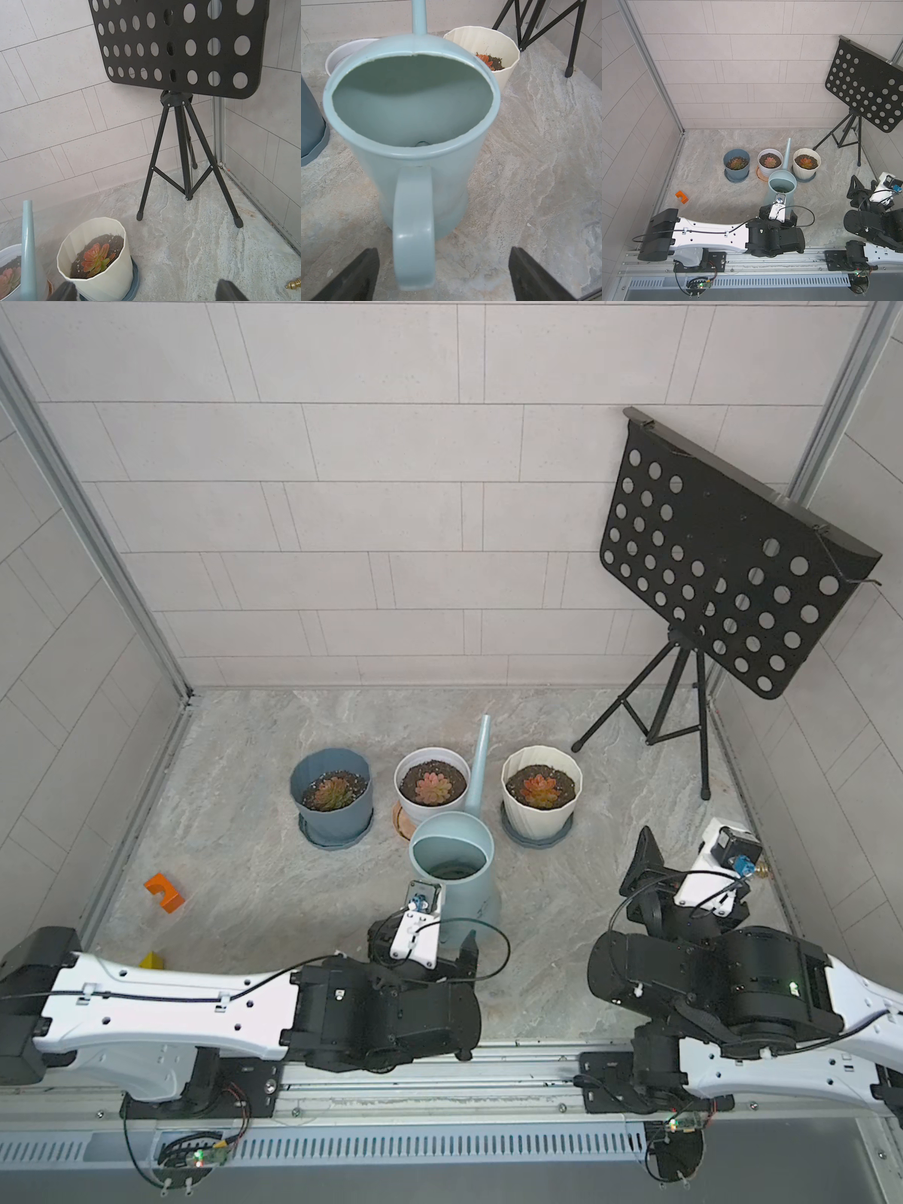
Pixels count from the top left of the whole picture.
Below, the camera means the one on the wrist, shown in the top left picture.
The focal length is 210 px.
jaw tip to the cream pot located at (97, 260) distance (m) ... 0.366
